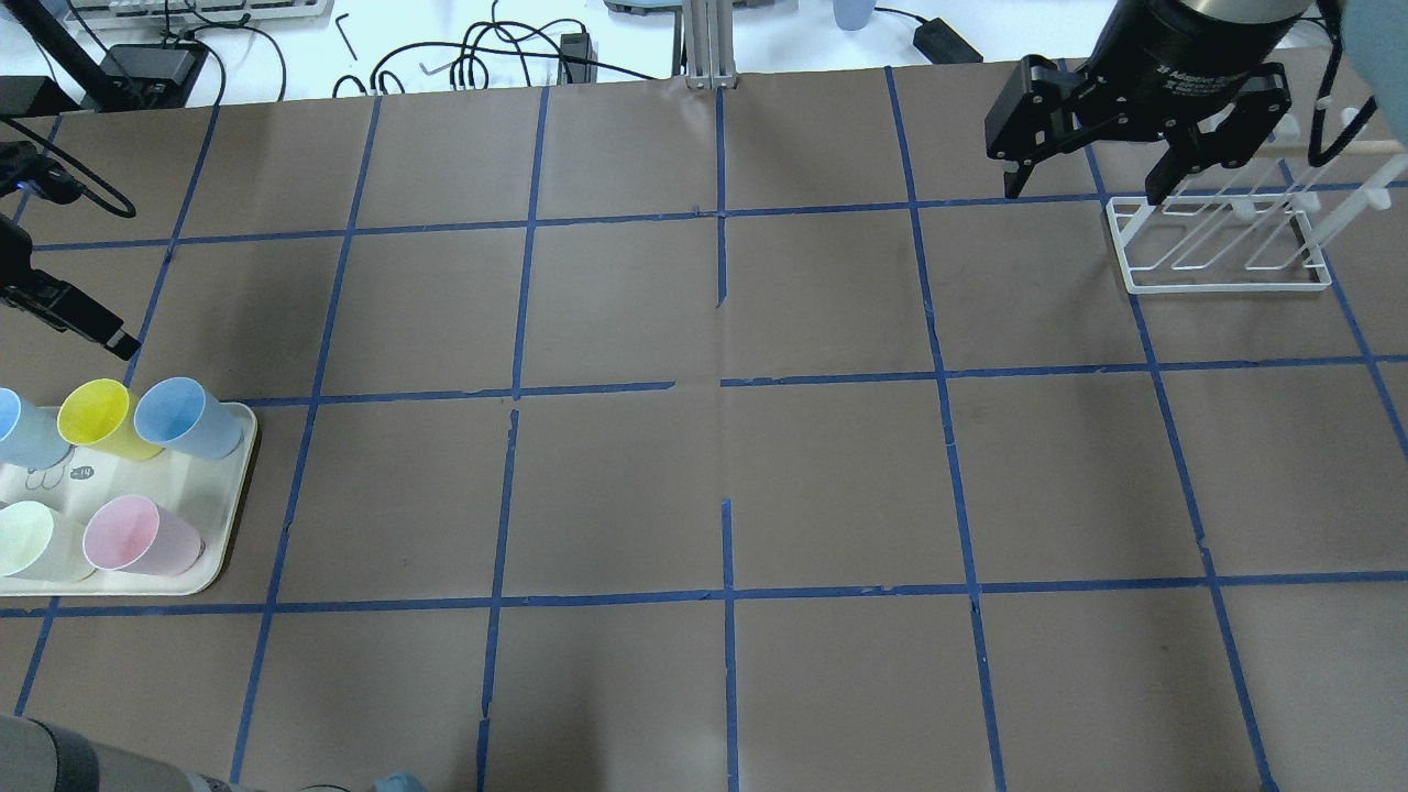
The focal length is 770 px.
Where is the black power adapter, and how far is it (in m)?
(934, 40), 1.164 m
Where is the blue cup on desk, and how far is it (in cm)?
(849, 14), 118.3 cm
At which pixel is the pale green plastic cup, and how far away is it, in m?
(36, 540), 0.800 m
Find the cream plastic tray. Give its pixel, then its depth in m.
(110, 582), 0.821 m
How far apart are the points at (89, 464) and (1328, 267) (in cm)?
145.4
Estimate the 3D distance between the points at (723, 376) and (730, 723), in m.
0.368
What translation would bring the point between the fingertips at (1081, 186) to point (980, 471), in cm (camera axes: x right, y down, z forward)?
4.5, 22.1, 31.7
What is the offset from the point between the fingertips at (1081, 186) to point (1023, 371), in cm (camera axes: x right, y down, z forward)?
10.8, 11.2, 35.7
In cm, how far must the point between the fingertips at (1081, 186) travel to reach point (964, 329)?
39.7
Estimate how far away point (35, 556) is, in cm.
76.8
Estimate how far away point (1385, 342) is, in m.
0.864
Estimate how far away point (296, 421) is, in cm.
89.8
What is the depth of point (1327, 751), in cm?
70.0
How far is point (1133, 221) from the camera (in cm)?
88.7
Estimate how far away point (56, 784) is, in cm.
31.7
